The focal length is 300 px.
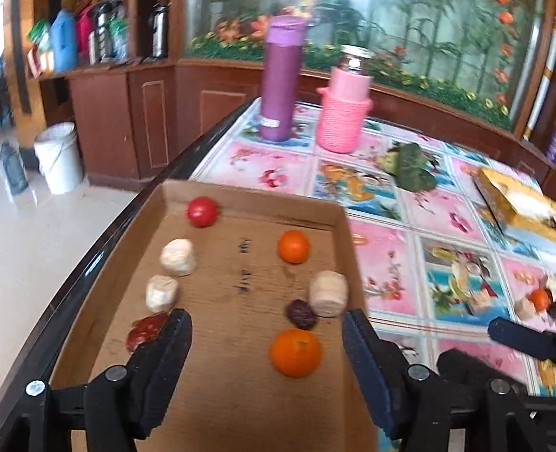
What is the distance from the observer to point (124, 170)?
1.483 metres

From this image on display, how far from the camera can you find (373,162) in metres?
0.501

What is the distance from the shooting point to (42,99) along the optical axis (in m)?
1.309

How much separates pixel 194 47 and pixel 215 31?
0.454 ft

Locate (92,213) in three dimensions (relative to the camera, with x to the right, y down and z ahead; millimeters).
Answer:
(-1022, -74, 1401)

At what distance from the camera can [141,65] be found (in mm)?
1167

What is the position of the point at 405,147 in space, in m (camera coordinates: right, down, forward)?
(0.202, -0.125, 0.427)

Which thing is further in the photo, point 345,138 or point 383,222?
point 345,138

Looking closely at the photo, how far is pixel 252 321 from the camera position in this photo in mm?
232

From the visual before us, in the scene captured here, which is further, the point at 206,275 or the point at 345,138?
the point at 345,138

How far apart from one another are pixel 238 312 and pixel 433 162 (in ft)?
1.680

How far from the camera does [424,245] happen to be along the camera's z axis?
341 millimetres

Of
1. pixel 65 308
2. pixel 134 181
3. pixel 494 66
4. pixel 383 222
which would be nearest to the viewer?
pixel 65 308

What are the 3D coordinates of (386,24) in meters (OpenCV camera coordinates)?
(0.504, -0.923, 1.060)

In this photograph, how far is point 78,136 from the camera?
145.5cm

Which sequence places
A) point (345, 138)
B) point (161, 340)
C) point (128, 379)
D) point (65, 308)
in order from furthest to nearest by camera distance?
point (345, 138) → point (65, 308) → point (161, 340) → point (128, 379)

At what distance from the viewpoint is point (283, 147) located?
49.6 centimetres

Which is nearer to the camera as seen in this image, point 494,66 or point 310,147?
point 310,147

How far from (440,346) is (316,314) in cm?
12.8

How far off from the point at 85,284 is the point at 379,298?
0.946 feet

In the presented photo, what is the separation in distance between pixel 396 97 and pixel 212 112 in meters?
0.887

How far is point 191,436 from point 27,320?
125.0cm

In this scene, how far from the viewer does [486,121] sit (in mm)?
1169
